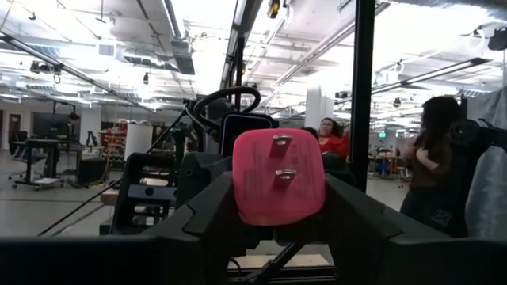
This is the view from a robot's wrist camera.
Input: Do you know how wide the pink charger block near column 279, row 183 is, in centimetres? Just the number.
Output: 3.5
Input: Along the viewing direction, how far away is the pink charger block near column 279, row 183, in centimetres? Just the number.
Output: 9.7
